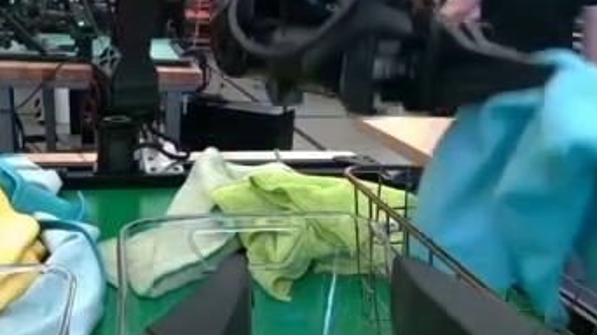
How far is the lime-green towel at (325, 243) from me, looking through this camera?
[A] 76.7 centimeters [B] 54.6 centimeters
B
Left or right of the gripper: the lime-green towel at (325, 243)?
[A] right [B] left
A
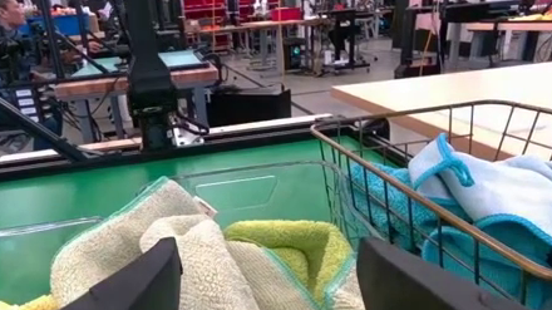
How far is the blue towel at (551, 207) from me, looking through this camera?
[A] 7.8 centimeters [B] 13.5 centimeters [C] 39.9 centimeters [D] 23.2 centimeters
D
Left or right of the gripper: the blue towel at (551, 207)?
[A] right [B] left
A
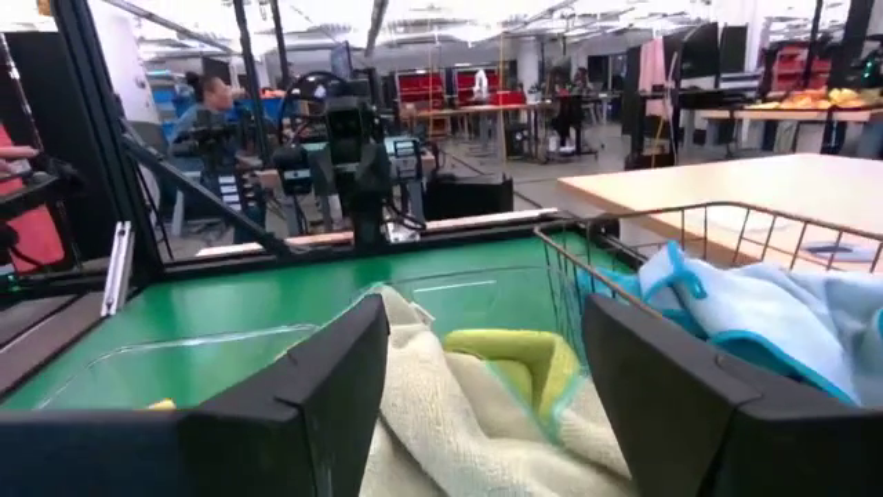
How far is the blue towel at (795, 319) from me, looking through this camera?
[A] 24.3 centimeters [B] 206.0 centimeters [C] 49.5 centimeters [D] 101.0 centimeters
A
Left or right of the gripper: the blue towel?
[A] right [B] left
A
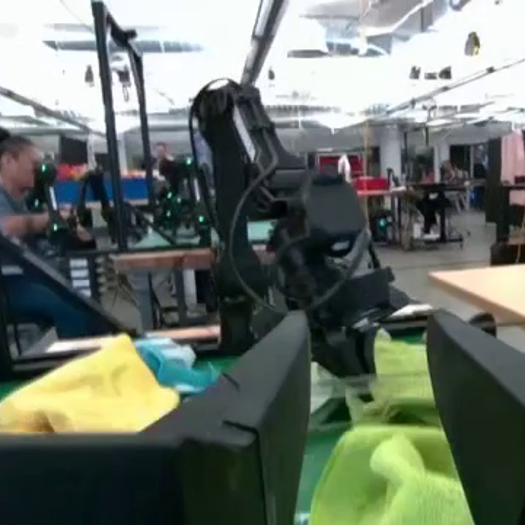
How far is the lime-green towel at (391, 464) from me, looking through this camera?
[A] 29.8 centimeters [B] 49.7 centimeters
A
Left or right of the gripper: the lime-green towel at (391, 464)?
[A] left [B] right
B
